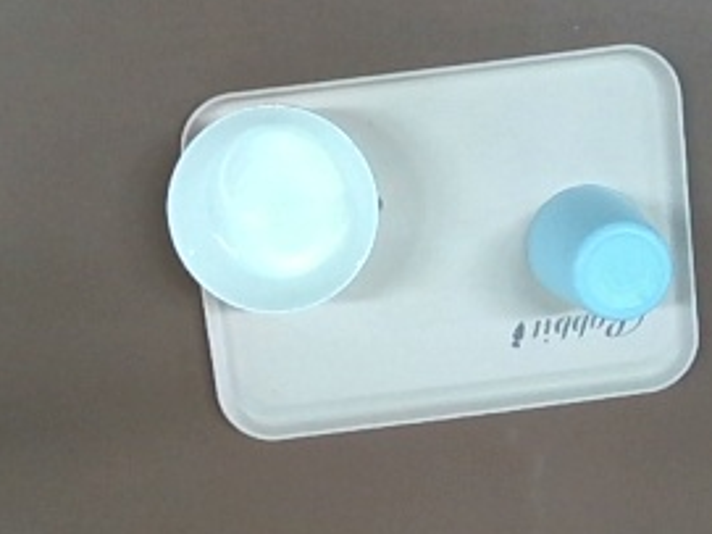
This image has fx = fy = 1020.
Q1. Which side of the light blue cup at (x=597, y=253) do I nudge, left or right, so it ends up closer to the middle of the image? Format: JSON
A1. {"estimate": "right"}

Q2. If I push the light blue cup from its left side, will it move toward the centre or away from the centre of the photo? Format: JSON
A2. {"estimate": "away from the centre"}

